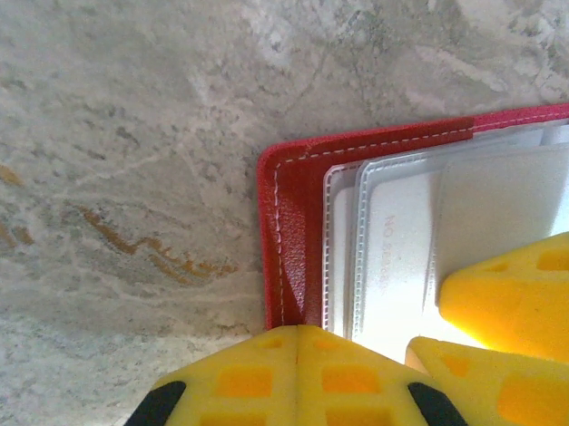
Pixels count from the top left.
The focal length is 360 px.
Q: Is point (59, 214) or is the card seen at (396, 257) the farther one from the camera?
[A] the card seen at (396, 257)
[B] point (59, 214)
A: A
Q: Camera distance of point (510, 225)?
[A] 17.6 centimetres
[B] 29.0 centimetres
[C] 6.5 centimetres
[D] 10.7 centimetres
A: D
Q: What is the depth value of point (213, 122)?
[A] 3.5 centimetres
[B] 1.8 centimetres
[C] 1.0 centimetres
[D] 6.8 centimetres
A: D
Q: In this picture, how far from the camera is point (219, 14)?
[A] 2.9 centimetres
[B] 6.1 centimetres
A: B
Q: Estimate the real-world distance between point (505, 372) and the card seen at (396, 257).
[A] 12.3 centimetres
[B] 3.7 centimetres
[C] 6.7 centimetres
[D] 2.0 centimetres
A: B
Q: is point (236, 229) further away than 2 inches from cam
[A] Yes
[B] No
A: A
